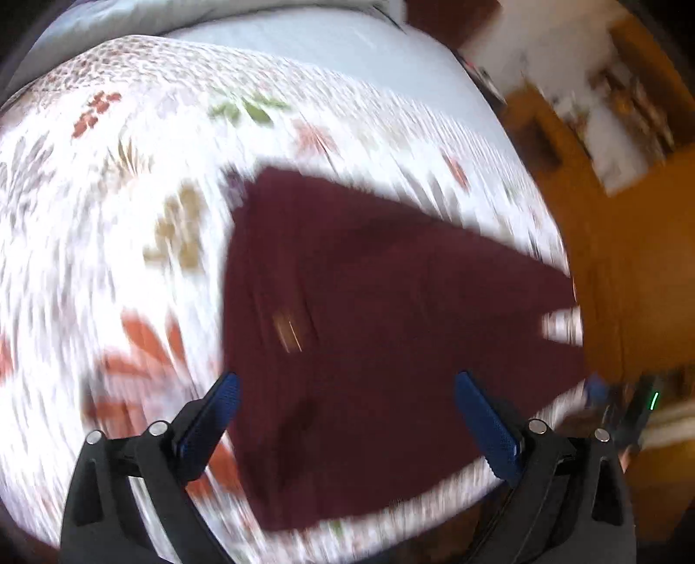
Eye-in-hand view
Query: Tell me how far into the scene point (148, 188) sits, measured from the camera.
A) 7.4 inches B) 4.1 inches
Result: A) 7.4 inches
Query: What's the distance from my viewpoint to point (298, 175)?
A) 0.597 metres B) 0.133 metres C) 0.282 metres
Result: C) 0.282 metres
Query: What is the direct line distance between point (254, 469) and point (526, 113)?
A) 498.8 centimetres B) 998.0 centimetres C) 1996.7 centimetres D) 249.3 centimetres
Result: D) 249.3 centimetres
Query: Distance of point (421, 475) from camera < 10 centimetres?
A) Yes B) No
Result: B) No
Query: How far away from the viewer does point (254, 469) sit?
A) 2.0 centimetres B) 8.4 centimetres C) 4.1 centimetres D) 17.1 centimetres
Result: D) 17.1 centimetres
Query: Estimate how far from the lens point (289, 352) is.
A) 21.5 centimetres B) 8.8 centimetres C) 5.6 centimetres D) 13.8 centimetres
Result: A) 21.5 centimetres
